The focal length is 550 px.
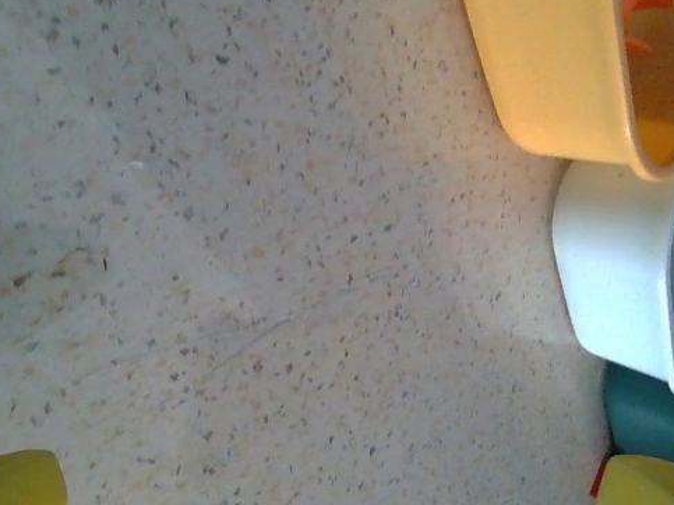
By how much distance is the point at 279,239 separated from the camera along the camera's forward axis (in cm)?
18.2

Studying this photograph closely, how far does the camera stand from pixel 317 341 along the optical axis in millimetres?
201

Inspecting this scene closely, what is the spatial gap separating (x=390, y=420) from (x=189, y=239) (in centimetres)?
12.8

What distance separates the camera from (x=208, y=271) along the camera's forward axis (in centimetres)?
16.6

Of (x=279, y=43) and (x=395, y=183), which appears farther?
(x=395, y=183)

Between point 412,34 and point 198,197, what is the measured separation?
109 millimetres

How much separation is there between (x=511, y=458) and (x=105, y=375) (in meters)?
0.256

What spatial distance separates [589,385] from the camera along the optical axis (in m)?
0.381

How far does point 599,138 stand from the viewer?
0.213m

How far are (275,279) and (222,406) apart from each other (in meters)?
0.046

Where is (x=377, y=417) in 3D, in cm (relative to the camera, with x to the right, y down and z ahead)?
(1.7, 7.1, 23.1)

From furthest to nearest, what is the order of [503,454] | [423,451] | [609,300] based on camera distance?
[503,454] → [609,300] → [423,451]

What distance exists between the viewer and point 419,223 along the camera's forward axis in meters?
0.230

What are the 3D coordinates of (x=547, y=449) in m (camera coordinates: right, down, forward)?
(0.138, 0.130, 0.352)

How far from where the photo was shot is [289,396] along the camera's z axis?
0.640 ft

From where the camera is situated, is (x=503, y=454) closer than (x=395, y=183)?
No

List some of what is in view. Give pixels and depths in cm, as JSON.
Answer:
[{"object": "orange-yellow tray", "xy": [546, 73], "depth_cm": 21.0}]

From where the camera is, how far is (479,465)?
0.968 ft
